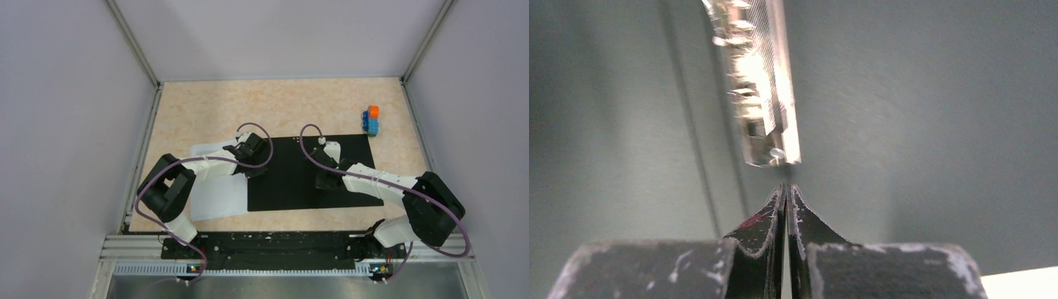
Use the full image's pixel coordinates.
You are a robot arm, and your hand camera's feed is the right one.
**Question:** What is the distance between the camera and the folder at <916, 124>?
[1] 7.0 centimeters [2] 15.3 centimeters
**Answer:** [2]

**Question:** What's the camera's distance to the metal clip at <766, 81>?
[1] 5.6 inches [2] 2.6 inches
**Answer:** [1]

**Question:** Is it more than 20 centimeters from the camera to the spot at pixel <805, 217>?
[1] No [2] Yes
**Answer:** [1]

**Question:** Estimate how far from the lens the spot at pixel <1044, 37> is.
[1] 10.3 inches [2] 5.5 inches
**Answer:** [2]

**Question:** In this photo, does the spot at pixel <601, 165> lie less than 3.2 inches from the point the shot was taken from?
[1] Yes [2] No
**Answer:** [2]

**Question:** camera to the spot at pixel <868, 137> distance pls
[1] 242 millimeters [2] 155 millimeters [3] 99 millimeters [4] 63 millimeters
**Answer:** [2]

